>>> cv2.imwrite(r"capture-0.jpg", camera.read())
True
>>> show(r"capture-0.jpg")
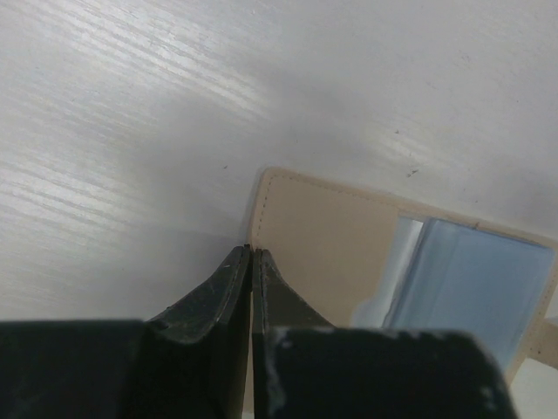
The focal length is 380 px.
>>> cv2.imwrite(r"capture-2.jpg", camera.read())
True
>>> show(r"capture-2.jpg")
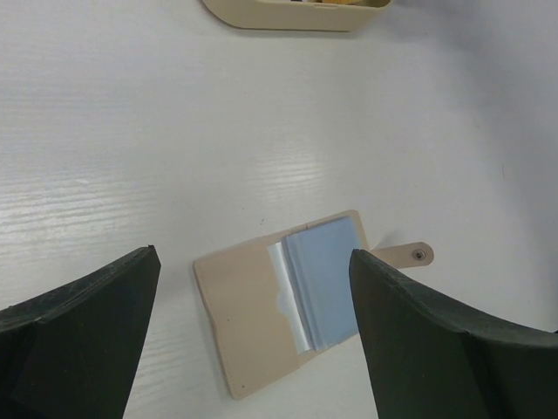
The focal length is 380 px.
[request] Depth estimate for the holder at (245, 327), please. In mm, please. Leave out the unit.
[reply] 279
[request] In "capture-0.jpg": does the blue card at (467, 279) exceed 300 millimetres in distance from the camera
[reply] Nope.
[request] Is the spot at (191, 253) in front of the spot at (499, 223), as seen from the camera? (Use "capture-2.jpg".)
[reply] Yep.
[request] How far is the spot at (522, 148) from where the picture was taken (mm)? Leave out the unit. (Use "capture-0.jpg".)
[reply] 172
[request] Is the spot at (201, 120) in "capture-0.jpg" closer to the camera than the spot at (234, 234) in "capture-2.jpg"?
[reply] Yep.
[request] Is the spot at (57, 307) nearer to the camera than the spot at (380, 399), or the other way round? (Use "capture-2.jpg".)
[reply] spot at (57, 307)
